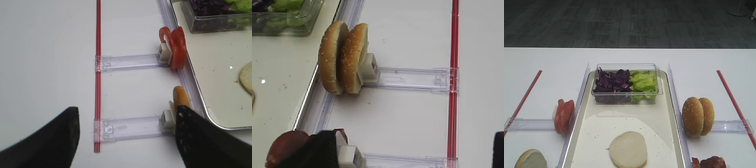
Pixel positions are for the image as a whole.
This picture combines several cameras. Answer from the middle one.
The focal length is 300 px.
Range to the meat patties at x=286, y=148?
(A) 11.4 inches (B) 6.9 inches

A

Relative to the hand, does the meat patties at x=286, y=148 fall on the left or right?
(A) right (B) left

B

